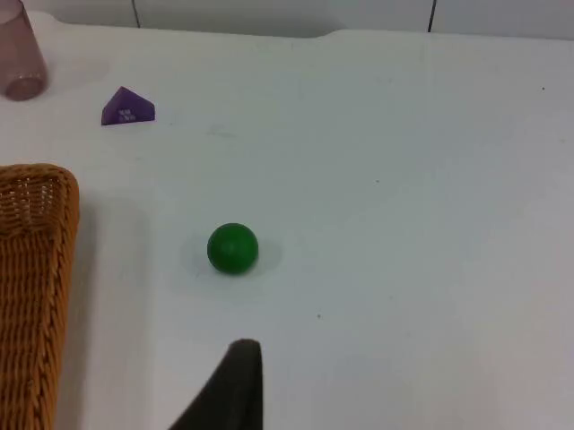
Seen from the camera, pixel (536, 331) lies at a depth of 17.4 inches.
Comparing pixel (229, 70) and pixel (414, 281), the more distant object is pixel (229, 70).
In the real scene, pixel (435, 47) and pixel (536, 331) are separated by 16.9 inches, point to point.
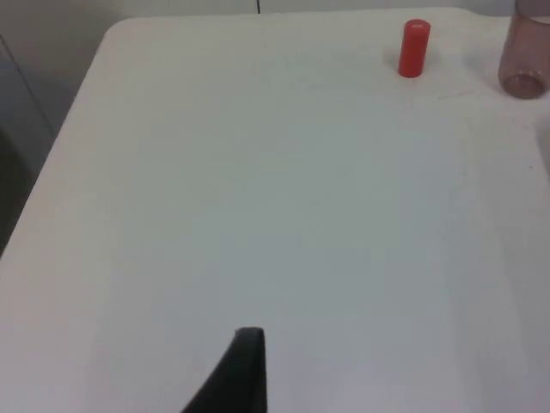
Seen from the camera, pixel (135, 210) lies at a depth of 20.5 inches.
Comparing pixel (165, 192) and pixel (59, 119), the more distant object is pixel (59, 119).
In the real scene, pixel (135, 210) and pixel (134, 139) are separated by 4.3 inches, point to point.
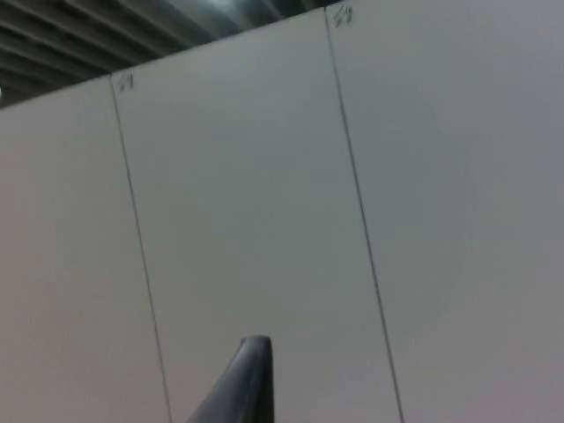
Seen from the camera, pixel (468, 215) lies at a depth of 21.3 inches.
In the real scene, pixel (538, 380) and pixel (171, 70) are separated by 20.7 inches, point to point.
